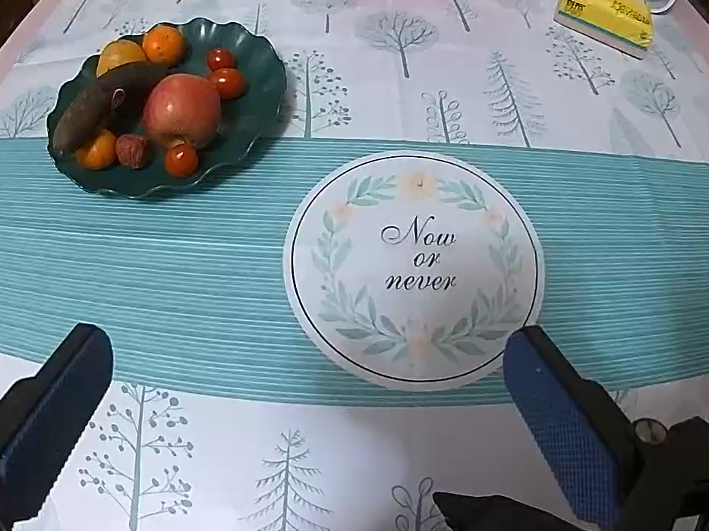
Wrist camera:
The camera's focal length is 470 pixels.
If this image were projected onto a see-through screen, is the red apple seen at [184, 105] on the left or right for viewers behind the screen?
right

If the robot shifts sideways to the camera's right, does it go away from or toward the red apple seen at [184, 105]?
away from

